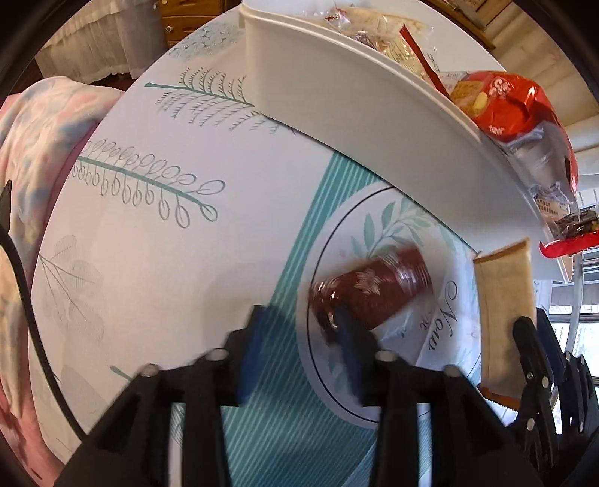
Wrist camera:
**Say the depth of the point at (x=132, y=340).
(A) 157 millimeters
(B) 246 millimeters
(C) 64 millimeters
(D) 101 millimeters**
(D) 101 millimeters

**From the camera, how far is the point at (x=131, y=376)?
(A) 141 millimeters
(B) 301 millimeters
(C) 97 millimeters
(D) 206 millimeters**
(C) 97 millimeters

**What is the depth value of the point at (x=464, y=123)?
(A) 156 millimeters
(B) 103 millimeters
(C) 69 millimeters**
(C) 69 millimeters

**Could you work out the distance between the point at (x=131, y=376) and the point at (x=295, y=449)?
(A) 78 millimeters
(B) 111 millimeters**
(B) 111 millimeters

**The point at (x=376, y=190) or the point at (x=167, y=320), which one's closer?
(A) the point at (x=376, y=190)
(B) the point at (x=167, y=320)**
(B) the point at (x=167, y=320)

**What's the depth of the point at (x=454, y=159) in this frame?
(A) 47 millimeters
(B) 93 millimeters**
(B) 93 millimeters

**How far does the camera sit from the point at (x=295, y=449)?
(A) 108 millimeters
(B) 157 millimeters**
(A) 108 millimeters

